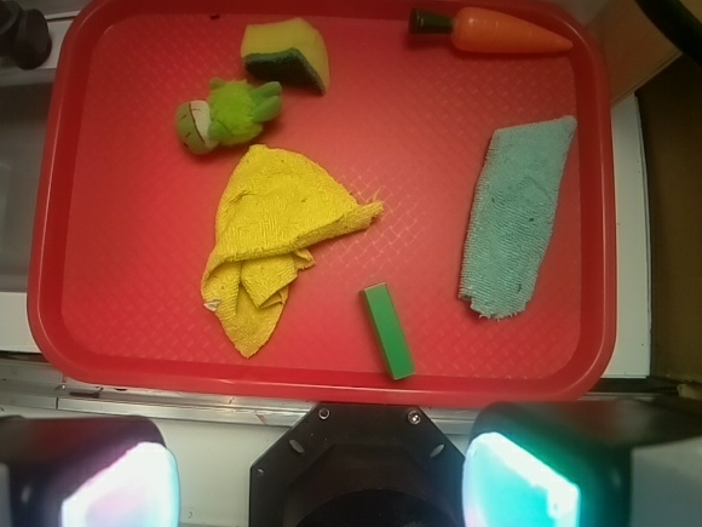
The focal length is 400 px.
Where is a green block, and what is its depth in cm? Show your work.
Location: (387, 330)
Endpoints: (373, 286), (404, 378)
Size in the image = sqrt((404 - 373)^2 + (378 - 286)^2) = 97 px
True size: about 6.1 cm
Distance = focal length * true size / size in the image = 400 * 6.1 / 97 = 25.2 cm
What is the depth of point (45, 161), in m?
0.29
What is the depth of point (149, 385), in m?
0.28
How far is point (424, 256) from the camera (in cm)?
28.1
